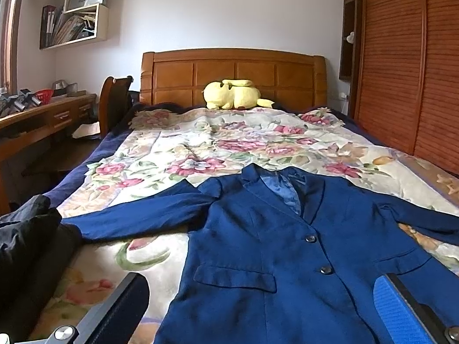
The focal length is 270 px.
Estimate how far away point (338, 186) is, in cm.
68.6
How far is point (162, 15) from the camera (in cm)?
154.9
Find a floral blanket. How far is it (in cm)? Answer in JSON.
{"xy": [197, 144], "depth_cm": 108.4}
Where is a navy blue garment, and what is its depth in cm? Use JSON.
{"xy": [273, 310], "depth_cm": 33.2}
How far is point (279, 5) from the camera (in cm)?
164.8
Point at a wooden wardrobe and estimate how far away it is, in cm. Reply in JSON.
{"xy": [458, 28], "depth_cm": 71.3}
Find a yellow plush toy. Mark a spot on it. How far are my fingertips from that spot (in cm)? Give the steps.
Where the fingertips would meet: pixel (259, 270), depth ≈ 13.1 cm
Yellow plush toy: pixel (224, 95), depth ≈ 156.1 cm
Ahead = object depth − fingertip depth = 156.1 − 13.1 = 143.0 cm
Right of the fingertips ≈ -21.8 cm
Down from the fingertips ≈ -67.2 cm
Straight-line distance = √(ahead² + right² + down²) = √(143.0² + (-21.8)² + (-67.2)²) = 159.5 cm
